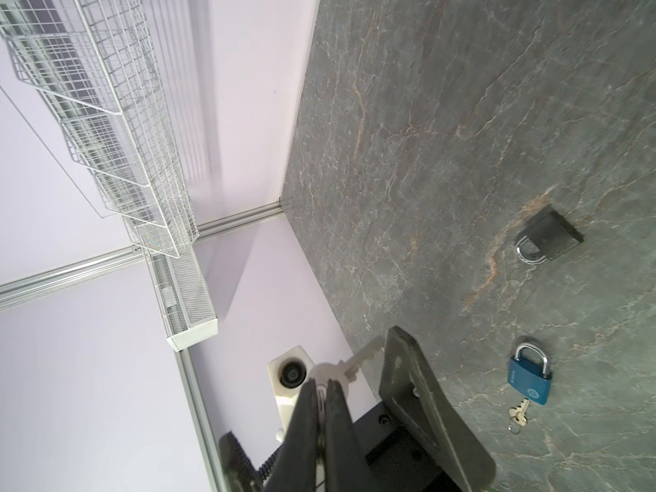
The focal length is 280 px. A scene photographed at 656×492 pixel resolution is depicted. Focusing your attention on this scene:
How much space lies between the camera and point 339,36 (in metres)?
0.406

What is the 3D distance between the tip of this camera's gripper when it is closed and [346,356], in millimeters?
706

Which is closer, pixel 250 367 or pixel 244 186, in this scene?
pixel 250 367

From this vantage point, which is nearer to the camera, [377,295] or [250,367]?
[377,295]

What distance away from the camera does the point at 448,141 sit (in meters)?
0.311

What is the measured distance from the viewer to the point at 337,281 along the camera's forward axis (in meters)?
0.677

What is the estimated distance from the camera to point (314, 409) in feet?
0.257

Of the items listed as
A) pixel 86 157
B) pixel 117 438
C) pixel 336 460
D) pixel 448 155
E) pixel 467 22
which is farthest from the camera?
pixel 117 438

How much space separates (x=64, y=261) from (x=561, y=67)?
0.926m

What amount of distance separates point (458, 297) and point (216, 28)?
0.521m

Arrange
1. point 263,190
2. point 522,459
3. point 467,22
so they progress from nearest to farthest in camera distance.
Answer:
point 467,22 < point 522,459 < point 263,190

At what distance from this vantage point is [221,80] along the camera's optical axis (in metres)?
0.492

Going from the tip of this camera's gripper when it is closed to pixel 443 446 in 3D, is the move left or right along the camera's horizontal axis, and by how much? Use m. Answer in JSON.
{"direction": "right", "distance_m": 0.058}

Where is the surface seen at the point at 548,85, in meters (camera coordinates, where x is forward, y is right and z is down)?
(0.222, 0.177, -0.121)

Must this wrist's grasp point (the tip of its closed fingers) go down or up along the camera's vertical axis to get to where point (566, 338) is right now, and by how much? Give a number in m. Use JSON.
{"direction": "down", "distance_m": 0.036}

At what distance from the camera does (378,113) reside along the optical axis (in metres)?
0.389

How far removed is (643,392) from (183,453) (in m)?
0.745

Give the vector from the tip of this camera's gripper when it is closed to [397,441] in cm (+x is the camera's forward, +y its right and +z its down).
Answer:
(7.4, 4.5, 6.2)

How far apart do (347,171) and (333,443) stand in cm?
46.5

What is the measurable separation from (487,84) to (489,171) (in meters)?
0.077

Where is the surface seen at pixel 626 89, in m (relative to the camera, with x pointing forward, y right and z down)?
(0.189, 0.202, -0.099)

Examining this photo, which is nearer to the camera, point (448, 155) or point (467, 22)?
point (467, 22)

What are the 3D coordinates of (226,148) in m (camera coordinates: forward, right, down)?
(0.628, -0.234, -0.212)

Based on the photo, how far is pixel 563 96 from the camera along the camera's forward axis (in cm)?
21.7

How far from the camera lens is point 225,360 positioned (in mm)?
703

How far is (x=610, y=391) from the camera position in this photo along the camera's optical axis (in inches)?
10.14

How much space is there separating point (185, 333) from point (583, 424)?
2.044 ft
